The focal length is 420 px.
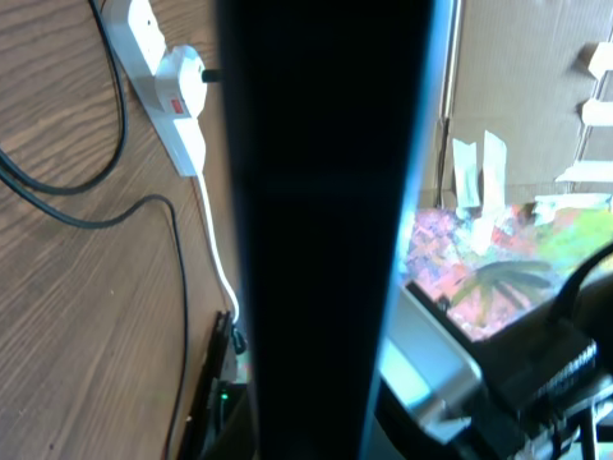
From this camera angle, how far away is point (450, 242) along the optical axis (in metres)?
1.079

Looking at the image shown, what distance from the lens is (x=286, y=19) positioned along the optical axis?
3.8 cm

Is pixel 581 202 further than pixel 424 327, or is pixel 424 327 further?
pixel 581 202

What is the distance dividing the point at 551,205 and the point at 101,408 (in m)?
1.050

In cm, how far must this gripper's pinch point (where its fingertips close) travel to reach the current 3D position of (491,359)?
6.2

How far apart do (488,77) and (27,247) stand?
86.5 cm

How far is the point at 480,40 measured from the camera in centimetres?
80.3

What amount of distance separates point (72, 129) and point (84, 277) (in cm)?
10.6

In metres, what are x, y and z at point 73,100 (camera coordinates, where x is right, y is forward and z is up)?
(-0.166, 0.295, 0.092)

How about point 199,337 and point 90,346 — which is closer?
point 90,346

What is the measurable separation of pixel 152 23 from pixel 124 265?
0.218 metres

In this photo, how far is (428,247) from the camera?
3.579 feet

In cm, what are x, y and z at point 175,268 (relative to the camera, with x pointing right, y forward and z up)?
(-14.7, 46.9, -4.4)

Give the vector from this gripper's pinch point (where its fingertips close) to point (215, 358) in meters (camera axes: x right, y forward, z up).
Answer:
(-0.122, 0.460, -0.138)

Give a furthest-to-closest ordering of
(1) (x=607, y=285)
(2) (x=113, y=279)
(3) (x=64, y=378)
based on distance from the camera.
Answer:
(2) (x=113, y=279), (3) (x=64, y=378), (1) (x=607, y=285)

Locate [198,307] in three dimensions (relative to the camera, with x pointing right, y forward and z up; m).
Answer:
(-0.140, 0.540, -0.100)

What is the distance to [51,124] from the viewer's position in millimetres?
270

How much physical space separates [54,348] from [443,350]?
0.248 m

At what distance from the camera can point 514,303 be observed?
1206 mm

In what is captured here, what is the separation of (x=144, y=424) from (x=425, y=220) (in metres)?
0.825

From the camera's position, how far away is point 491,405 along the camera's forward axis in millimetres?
116

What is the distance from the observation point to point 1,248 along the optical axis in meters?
0.225

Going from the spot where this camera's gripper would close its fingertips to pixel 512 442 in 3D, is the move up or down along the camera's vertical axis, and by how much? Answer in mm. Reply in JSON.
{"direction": "down", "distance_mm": 27}

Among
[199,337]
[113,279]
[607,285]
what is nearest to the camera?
[607,285]

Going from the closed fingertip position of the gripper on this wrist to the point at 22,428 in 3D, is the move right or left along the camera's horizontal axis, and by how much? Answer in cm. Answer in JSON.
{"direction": "left", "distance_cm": 16.0}

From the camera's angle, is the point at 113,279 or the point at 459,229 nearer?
the point at 113,279

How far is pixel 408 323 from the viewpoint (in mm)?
131
